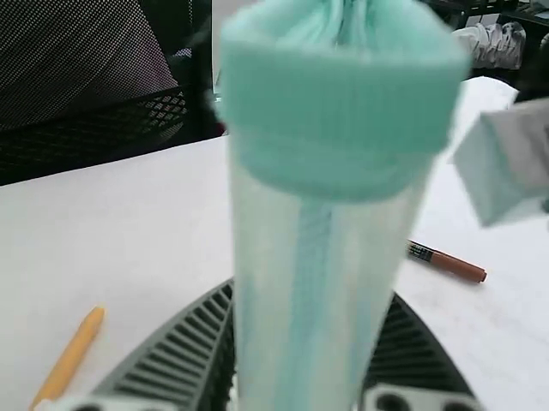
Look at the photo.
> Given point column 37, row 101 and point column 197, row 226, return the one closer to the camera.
Point column 197, row 226.
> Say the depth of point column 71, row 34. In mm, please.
577 millimeters.
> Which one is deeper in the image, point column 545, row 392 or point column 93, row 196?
Point column 93, row 196.
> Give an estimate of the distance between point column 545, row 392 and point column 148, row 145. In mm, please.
702 millimeters.
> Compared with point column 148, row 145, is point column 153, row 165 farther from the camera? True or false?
False.
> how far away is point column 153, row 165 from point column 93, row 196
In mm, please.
75 millimeters.
